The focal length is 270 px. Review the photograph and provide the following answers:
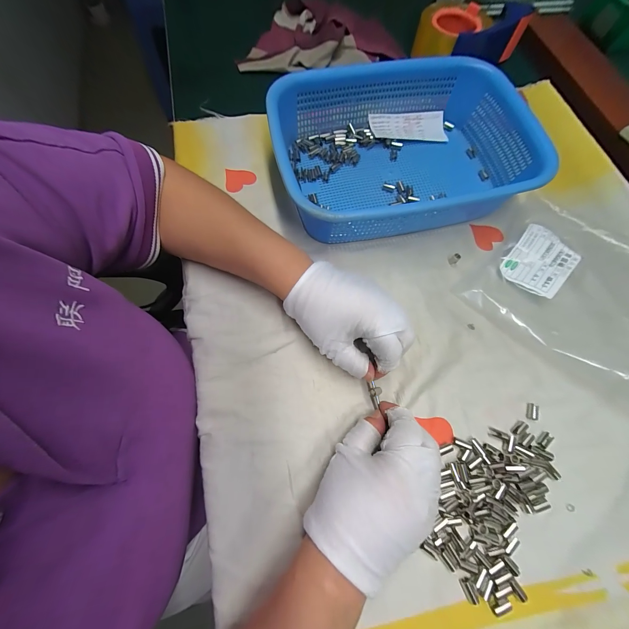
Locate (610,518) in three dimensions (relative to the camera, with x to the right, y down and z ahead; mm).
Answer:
(254, 175, 233)

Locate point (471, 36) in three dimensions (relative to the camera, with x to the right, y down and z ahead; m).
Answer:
(0.221, -0.392, 0.384)

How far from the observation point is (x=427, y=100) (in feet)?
1.187

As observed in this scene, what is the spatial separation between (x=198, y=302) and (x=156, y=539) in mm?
200

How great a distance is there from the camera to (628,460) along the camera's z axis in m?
0.248

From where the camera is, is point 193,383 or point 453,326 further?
point 453,326

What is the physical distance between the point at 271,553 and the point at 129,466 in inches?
5.17

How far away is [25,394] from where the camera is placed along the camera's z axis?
149 mm

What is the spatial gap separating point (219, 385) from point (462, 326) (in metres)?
0.256

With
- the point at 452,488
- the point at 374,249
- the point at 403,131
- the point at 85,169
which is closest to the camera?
the point at 85,169

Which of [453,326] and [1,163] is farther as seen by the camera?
[453,326]

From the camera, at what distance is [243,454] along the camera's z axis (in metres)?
0.242

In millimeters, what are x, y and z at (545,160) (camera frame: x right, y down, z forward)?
(238, -159, 280)

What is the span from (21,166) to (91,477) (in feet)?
0.631

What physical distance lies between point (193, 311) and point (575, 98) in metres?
0.621

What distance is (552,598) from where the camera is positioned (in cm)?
21.5

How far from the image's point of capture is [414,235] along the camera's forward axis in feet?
1.076

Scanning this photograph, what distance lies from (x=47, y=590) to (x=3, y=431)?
0.298ft

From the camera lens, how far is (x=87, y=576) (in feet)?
0.524

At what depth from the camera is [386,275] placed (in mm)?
309

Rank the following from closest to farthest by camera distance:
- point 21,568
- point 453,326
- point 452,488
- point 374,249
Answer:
point 21,568 < point 452,488 < point 453,326 < point 374,249

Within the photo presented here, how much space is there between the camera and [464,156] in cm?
37.1
